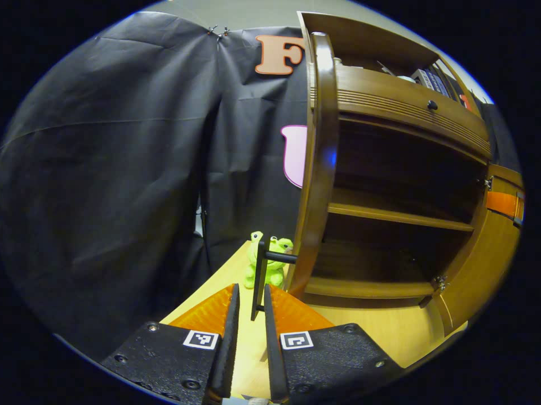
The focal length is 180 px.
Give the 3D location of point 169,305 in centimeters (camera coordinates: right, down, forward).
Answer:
(-42.6, 51.6, 57.3)

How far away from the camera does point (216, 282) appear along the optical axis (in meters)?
0.542

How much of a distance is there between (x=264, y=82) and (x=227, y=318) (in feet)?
2.813

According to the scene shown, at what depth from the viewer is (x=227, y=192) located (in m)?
0.670

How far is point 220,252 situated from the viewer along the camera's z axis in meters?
0.761

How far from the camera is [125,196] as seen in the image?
0.363 metres

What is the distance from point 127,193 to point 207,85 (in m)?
0.501

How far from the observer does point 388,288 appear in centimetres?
39.7

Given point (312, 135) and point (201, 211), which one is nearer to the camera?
point (312, 135)

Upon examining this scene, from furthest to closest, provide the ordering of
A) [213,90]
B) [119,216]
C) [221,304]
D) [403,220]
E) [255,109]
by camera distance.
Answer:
[255,109], [213,90], [119,216], [403,220], [221,304]

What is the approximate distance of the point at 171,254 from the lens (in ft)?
1.865

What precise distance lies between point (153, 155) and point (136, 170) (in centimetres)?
6.7

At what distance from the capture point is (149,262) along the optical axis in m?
0.462

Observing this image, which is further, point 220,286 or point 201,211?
point 201,211

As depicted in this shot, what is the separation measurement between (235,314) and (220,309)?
0.41 inches

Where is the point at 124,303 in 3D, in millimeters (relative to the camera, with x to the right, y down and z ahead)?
(-490, 400, 369)

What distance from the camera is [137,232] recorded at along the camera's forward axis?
1.351 ft

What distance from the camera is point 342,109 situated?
276 millimetres

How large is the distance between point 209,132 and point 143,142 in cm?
24.9

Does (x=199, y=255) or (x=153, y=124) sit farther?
(x=199, y=255)

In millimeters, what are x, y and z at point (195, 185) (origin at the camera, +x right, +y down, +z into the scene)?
(-259, -69, 586)

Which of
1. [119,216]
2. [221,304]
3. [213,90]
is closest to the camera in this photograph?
[221,304]

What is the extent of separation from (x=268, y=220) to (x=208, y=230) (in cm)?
26.3
